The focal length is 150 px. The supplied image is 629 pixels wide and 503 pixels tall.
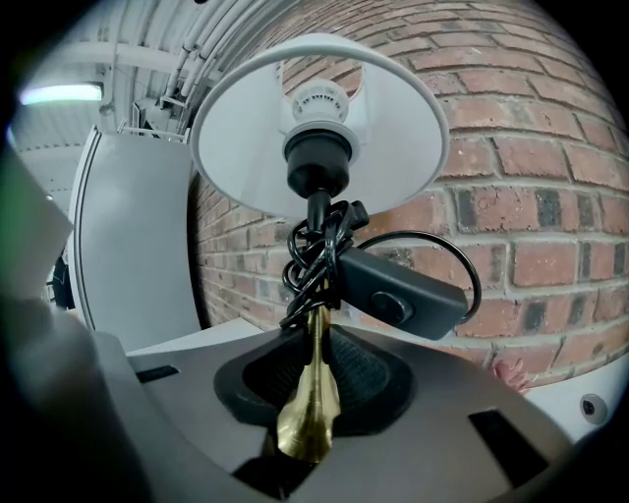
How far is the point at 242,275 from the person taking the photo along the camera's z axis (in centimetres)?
36.8

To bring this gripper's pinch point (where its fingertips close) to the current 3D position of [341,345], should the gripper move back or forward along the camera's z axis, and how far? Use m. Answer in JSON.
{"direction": "back", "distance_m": 0.027}

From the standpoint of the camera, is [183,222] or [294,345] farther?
[183,222]

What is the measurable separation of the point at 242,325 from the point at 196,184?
0.858 metres

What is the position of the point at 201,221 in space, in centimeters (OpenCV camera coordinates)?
(-54.7, -14.2, 59.7)

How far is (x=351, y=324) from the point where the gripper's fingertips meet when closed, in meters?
0.117

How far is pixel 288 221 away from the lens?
25.4 centimetres

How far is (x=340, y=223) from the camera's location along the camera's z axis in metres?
0.097

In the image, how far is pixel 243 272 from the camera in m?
0.363

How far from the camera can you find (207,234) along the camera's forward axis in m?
0.536

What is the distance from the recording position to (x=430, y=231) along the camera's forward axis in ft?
0.441

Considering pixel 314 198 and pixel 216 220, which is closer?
pixel 314 198

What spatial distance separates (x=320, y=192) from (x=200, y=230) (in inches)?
30.04

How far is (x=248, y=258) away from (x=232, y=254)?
9.4 centimetres

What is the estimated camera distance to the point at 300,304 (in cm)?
9.6

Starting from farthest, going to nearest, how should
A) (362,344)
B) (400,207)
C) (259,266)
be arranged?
(259,266) → (400,207) → (362,344)

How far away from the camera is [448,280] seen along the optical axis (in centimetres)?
12.5

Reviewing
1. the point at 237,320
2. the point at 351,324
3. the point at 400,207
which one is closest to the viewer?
the point at 400,207

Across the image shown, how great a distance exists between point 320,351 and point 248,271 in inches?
12.09

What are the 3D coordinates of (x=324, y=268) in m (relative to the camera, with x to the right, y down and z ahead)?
(0.005, 0.011, 0.094)

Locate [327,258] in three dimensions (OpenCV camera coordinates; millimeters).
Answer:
(7, 5, 92)

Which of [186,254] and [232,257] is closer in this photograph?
[232,257]

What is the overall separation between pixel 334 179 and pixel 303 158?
0.027 metres

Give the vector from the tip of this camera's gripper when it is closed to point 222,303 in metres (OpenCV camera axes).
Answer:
(-0.349, 0.143, 0.383)

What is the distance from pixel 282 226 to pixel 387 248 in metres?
0.180

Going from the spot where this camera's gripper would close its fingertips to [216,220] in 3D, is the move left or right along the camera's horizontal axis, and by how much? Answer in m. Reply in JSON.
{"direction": "left", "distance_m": 0.350}

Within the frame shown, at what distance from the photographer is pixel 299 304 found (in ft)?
0.314
